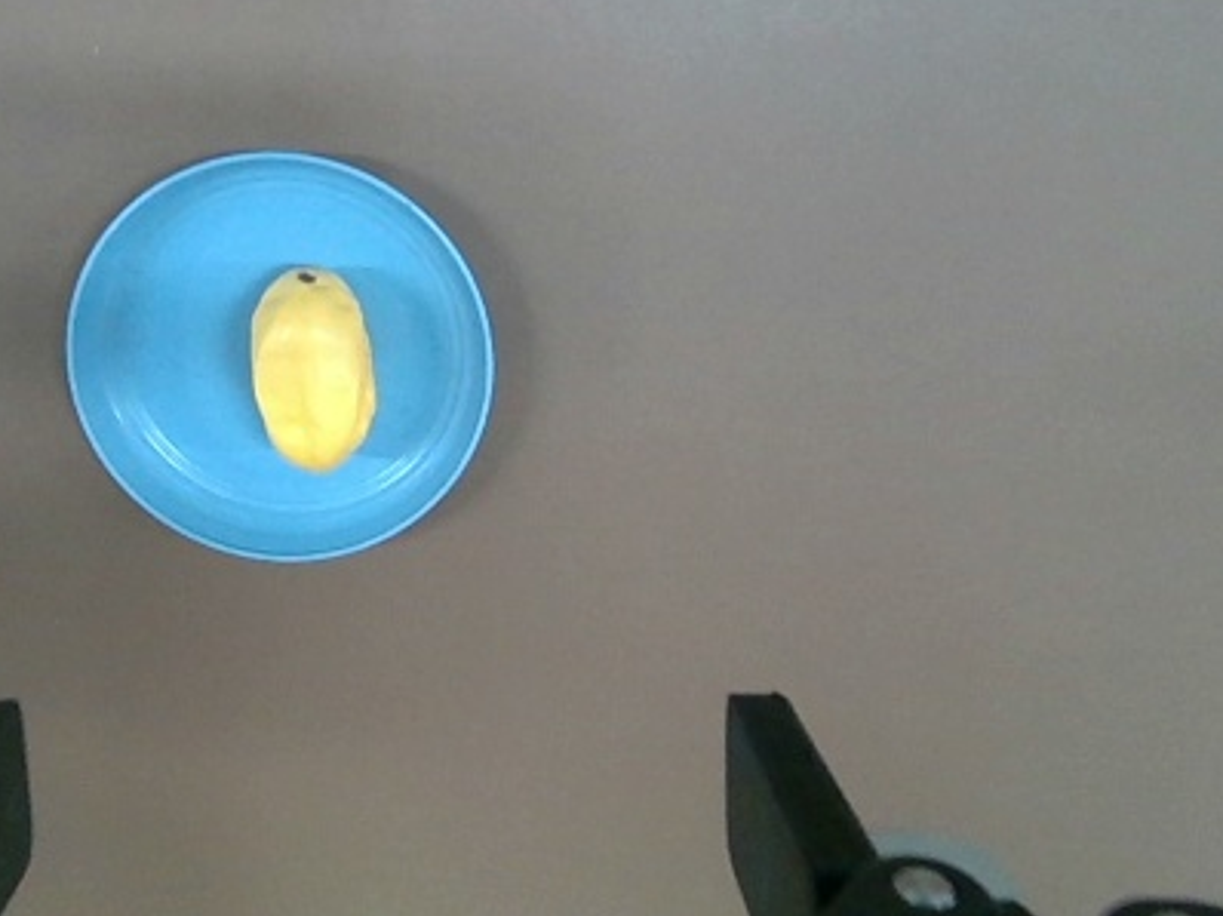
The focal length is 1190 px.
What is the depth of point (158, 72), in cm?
53.8
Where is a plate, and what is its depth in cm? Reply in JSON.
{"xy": [161, 358], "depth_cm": 56.2}
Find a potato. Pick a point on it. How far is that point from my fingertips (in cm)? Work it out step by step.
Where the fingertips would meet: at (377, 717), depth ≈ 16.4 cm
Potato: at (311, 370), depth ≈ 49.8 cm
Ahead = object depth - fingertip depth = 49.8 - 16.4 = 33.4 cm
Right of the fingertips ≈ -4.9 cm
Down from the fingertips ≈ -2.4 cm
Distance = √(ahead² + right² + down²) = √(33.4² + (-4.9)² + (-2.4)²) = 33.8 cm
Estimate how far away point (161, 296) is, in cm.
55.4
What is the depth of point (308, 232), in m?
0.55
